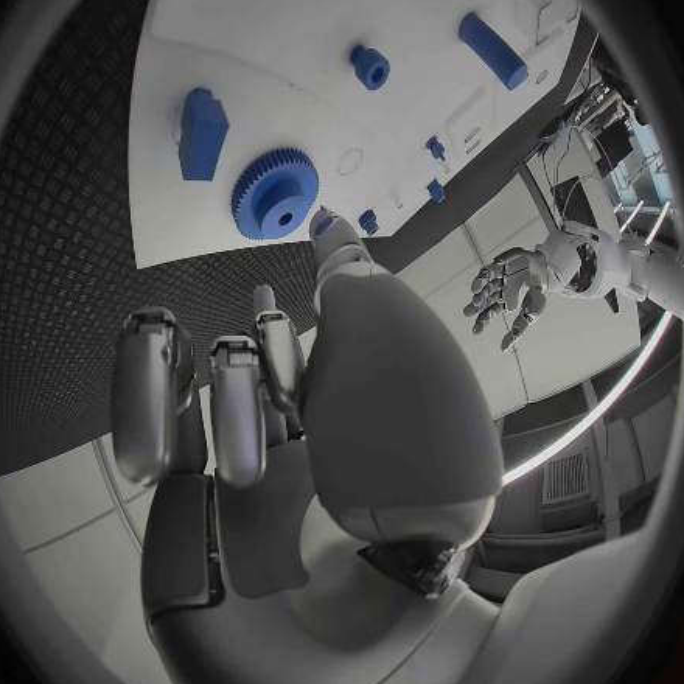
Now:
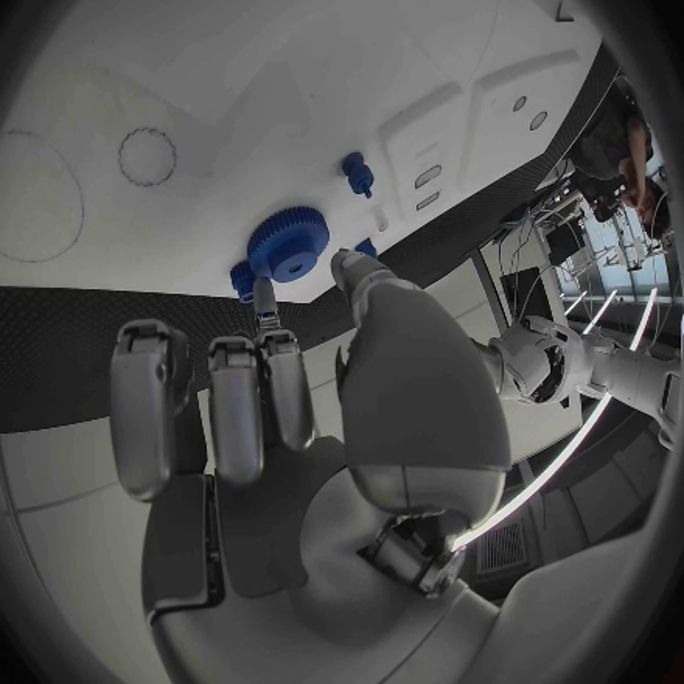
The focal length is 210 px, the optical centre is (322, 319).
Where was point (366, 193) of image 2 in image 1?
[440, 157]
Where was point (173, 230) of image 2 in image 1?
[345, 196]
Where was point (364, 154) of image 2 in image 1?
[438, 137]
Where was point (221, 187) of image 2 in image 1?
[373, 170]
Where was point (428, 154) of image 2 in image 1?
[471, 125]
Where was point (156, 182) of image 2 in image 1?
[348, 172]
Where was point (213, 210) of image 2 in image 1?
[366, 182]
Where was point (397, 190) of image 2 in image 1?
[454, 147]
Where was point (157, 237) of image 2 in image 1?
[336, 201]
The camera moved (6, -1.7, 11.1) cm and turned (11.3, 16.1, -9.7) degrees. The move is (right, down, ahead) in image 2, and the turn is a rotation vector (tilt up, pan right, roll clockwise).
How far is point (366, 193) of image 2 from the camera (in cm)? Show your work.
Match in image 1: (440, 157)
Lens distortion: too large to triangulate
Estimated depth ≈ 11.2 cm
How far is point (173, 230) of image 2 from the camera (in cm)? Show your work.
Match in image 1: (345, 196)
Lens distortion: too large to triangulate
Estimated depth ≈ 9.3 cm
